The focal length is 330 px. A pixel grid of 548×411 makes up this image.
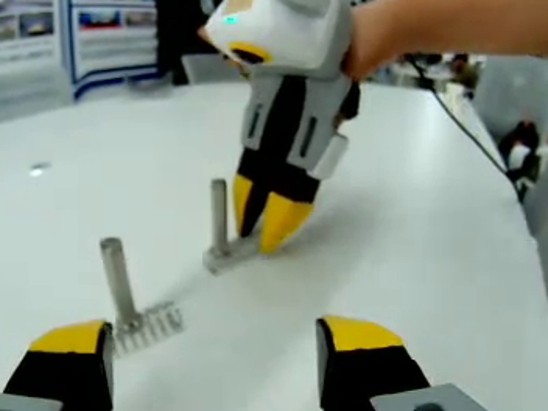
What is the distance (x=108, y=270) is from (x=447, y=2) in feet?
0.937

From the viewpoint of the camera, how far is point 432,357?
16.0 centimetres

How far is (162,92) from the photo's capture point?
0.991 metres

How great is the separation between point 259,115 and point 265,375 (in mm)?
175

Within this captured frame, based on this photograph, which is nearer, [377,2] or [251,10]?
[251,10]

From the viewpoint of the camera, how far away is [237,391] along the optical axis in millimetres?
143

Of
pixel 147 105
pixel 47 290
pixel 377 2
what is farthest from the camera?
pixel 147 105

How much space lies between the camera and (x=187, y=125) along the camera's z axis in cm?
62.4

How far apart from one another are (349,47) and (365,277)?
0.514 feet

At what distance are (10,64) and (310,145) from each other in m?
2.181

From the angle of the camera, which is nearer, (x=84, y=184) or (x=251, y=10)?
(x=251, y=10)

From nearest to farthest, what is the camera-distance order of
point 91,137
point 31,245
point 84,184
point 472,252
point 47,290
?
point 47,290
point 31,245
point 472,252
point 84,184
point 91,137

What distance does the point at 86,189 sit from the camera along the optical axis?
334mm

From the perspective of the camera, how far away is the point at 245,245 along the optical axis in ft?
0.849

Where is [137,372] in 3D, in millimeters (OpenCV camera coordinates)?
(-64, 88, 144)

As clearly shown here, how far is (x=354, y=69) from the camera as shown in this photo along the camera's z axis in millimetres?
198

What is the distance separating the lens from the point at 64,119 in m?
0.707

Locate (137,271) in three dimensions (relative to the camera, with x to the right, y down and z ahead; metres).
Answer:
(-0.094, 0.049, 0.217)

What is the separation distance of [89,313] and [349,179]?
0.315 meters

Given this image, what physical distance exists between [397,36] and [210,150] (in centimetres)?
33.2

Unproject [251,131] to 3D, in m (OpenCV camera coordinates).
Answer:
(-0.016, -0.055, 0.242)

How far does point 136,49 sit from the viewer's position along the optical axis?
87.52 inches

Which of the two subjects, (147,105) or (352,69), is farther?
(147,105)
